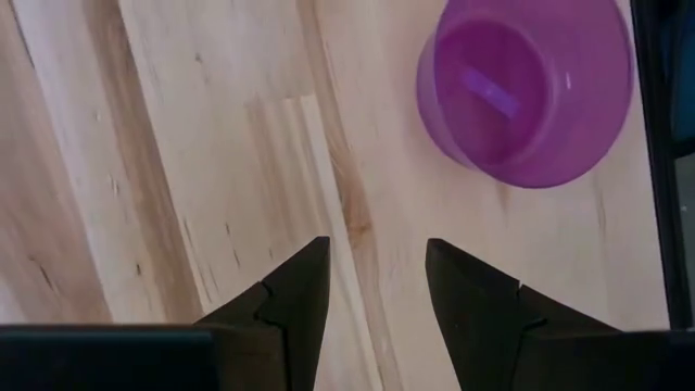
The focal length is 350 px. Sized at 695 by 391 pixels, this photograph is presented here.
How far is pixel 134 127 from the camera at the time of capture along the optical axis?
183 mm

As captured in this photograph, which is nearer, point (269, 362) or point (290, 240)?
point (269, 362)

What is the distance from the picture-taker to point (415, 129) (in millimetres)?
218

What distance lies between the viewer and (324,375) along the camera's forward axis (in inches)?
8.43

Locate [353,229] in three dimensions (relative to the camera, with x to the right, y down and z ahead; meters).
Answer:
(0.002, 0.018, 0.213)

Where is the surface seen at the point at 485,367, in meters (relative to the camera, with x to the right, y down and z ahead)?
(0.028, 0.034, 0.071)

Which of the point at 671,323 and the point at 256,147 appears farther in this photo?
the point at 671,323

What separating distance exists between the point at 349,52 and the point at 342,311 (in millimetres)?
154

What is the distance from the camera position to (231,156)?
194 millimetres

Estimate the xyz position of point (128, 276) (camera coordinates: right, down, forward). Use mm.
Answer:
(-118, 41, 186)

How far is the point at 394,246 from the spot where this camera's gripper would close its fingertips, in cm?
11.2

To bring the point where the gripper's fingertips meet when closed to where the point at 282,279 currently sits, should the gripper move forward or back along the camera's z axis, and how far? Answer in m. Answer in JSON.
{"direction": "back", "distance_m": 0.033}

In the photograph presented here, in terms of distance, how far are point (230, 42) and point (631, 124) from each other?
282mm

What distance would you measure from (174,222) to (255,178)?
1.94 inches

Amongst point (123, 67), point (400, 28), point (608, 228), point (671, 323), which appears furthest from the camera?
point (671, 323)

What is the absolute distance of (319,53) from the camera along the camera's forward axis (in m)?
0.202

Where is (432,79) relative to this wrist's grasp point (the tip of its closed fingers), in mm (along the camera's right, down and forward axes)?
(31, -79, 65)

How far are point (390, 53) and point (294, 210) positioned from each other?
110 millimetres

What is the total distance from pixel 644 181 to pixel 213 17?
318mm

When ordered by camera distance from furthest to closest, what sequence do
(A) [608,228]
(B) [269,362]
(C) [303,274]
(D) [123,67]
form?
(A) [608,228]
(D) [123,67]
(C) [303,274]
(B) [269,362]

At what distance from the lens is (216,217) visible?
0.195 meters

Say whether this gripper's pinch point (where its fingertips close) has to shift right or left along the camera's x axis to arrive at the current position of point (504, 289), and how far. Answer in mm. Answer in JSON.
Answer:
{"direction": "right", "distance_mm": 22}

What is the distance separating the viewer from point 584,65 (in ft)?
0.692

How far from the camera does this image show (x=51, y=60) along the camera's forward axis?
173 millimetres

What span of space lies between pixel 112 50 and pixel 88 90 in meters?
0.024

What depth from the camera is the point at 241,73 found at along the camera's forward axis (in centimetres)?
19.3

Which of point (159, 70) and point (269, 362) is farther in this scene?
point (159, 70)
